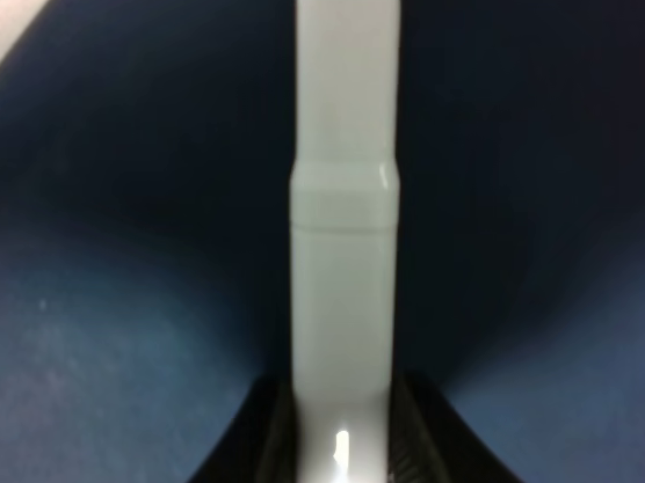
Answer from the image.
Give me the direct distance from the point at column 533, row 407 to the slim white cylindrical pen near column 346, row 204. Measure in inches. Leave out the unit.
2.3
How far is the slim white cylindrical pen near column 346, row 204 from me, looking through this camera (inches)? Leave out the unit.
4.0
closest to cam between the point at column 533, row 407 and the point at column 369, row 377?
point at column 369, row 377
What is the distance between the camera and the point at column 459, row 50 (inches)? Leave out the unit.
4.3
Work out how far the point at column 22, row 370 is from the point at column 541, row 127. Measure in inches. Leave out the unit.
3.7
What's the depth to the point at column 91, row 390 (inches)? Leave out the unit.
4.7
